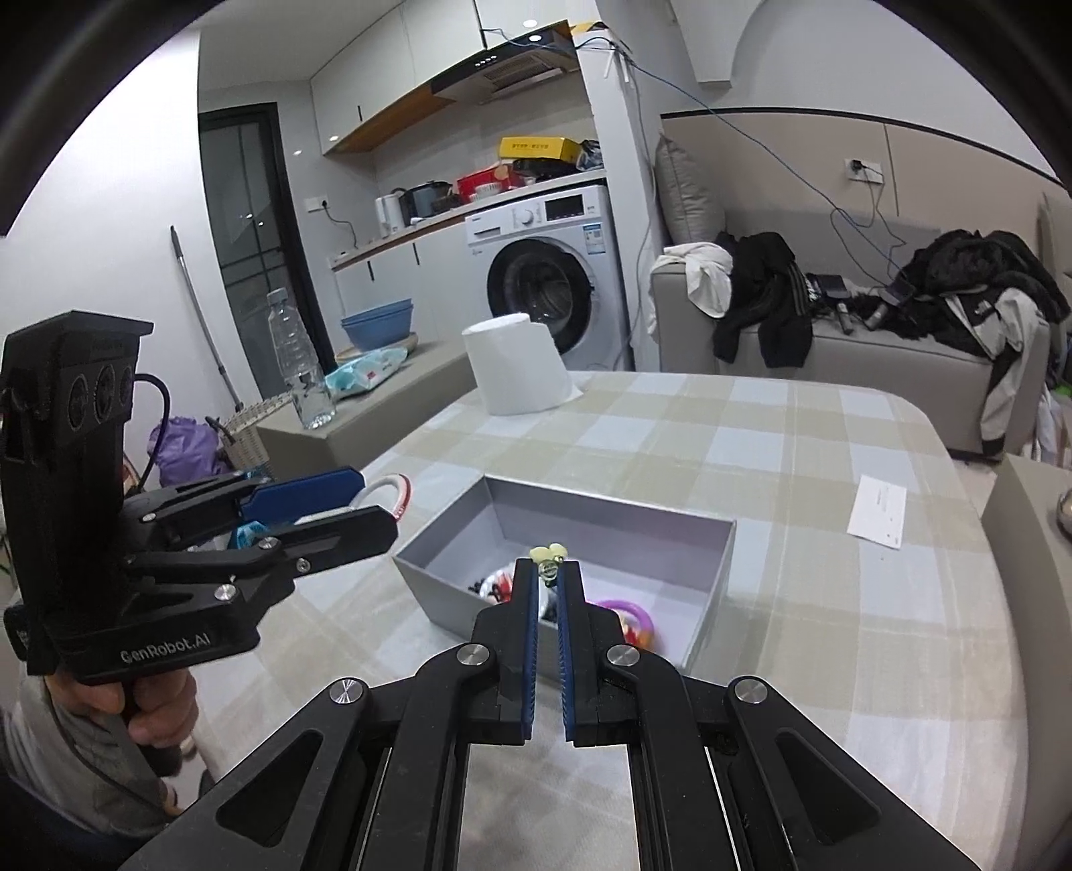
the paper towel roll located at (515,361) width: 118 millimetres
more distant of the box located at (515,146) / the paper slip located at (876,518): The box
